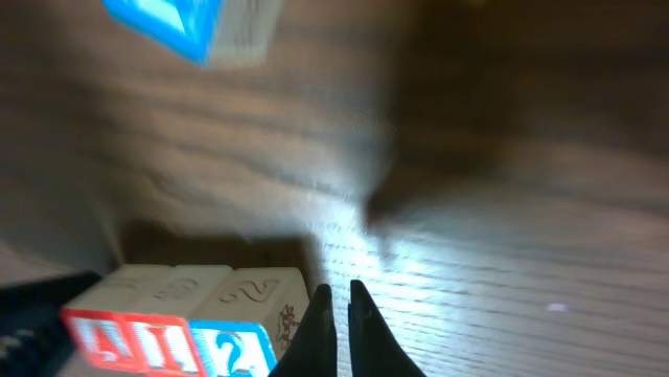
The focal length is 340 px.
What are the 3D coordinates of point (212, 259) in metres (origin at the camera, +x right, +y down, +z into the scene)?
(-0.048, 0.029, 0.138)

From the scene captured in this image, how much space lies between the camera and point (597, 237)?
9.4 centimetres

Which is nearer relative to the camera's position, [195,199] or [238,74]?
[238,74]

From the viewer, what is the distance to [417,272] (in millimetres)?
114

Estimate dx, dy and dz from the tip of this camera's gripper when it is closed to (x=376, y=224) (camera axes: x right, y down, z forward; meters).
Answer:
(0.015, -0.022, 0.017)

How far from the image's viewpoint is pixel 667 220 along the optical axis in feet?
0.287

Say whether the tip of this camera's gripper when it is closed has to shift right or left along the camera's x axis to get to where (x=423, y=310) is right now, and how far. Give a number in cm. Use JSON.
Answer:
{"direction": "right", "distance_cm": 3.3}

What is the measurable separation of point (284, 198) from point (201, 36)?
5.9cm

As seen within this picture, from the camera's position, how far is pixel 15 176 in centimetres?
15.7

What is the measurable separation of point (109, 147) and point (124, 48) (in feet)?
0.132

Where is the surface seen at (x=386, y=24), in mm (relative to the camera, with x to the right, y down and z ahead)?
(15, -43, 91)

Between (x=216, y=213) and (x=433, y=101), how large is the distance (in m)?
0.087

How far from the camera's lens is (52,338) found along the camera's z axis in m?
0.135

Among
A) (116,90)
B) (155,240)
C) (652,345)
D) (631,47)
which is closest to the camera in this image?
(631,47)

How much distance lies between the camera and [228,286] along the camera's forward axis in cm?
12.4

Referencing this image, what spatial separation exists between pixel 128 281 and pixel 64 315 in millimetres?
25

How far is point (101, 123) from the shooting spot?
13.1 centimetres

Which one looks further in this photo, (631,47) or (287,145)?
(287,145)

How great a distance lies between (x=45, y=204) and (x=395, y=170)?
0.163 metres

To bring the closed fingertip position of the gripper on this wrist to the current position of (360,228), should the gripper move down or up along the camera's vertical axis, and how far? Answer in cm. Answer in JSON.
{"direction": "up", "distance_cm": 2.1}

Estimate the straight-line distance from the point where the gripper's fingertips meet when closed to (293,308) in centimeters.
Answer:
2.7

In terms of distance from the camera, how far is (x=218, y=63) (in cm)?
10.8

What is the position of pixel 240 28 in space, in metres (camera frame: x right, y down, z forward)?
(-0.027, -0.048, 0.102)

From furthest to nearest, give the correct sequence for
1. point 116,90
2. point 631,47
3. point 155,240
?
point 155,240 → point 116,90 → point 631,47

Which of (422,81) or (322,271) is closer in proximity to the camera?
(422,81)

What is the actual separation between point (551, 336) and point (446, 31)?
0.325 feet

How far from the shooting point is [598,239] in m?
0.094
